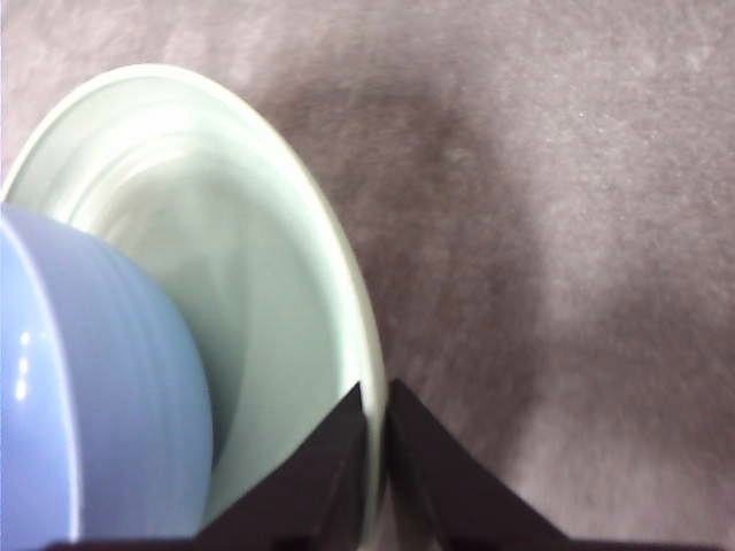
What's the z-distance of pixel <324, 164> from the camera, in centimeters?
The depth is 20.1 cm.
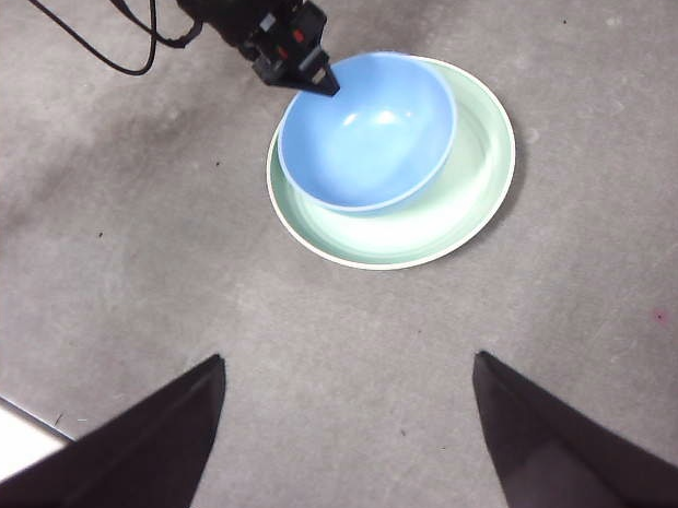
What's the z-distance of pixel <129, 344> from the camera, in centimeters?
The depth is 40.4 cm.
